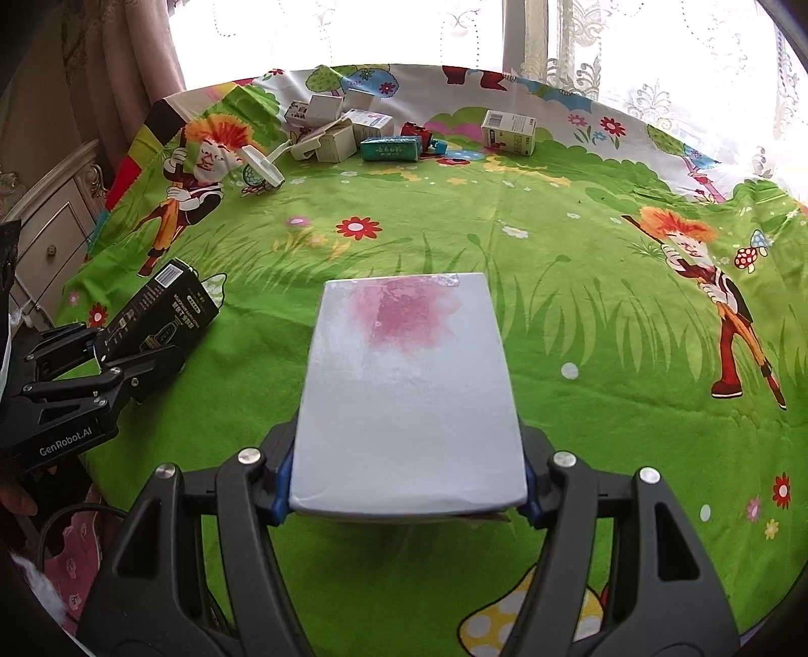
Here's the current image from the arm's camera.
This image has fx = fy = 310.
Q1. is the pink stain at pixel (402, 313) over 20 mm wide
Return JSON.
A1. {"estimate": true}

